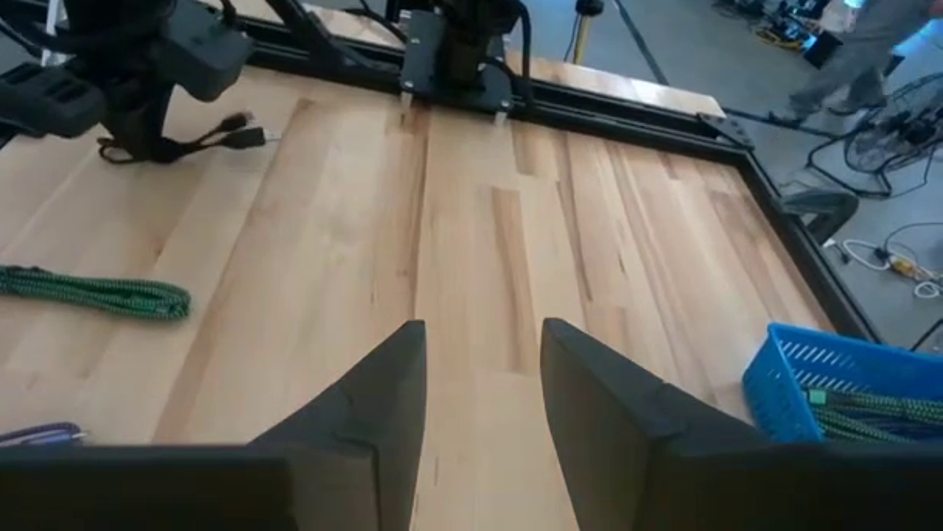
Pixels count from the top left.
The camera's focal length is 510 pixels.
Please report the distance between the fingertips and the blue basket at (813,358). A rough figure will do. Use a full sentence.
The blue basket lies roughly 38 centimetres from the fingertips.
